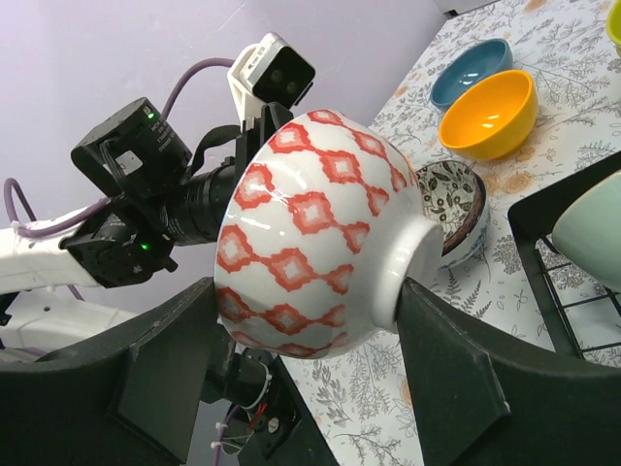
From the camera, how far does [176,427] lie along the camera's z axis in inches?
3.99

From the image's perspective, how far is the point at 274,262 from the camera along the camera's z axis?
0.126 meters

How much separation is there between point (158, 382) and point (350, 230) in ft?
0.237

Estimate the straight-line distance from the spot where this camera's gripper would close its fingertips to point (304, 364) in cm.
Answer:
39.2

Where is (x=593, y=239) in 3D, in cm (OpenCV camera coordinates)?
(16.0, 0.1, 21.3)

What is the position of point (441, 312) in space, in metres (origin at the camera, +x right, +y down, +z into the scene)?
(0.036, 0.021, 0.105)

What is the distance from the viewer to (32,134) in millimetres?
613

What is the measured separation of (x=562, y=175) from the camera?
37.2 cm

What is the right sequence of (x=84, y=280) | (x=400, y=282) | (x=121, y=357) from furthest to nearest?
(x=84, y=280), (x=400, y=282), (x=121, y=357)

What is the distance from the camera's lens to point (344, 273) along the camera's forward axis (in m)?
0.129

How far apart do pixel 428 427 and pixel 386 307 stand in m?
0.041

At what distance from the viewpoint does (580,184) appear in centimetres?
27.8

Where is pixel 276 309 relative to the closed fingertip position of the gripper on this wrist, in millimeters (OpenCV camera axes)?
(-11, 6, -18)

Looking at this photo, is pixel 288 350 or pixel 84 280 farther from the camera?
pixel 84 280

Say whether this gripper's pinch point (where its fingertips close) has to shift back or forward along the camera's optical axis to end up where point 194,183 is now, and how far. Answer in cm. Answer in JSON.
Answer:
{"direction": "forward", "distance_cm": 13.9}

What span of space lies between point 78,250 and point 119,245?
47 millimetres

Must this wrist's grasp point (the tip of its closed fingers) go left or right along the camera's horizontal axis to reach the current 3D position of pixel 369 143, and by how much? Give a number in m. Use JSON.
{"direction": "right", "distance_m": 0.023}

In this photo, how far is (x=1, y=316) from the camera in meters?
0.411

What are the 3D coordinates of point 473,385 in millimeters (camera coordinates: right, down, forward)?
(34, 31, 80)

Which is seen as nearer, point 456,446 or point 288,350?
point 456,446

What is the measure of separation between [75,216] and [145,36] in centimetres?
44.5

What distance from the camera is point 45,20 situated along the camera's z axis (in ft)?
1.913

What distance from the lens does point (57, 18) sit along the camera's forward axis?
58.8 centimetres

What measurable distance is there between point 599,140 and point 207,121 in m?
0.596

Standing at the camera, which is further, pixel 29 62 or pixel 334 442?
pixel 29 62

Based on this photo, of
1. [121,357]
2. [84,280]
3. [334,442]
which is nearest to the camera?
[121,357]

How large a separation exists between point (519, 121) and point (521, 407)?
1.321ft
